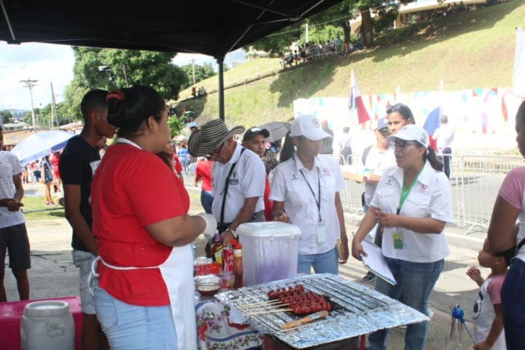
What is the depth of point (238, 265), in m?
2.883
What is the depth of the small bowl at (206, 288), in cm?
280.1
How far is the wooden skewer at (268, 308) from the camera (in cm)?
231.6
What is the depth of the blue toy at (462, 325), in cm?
314.9
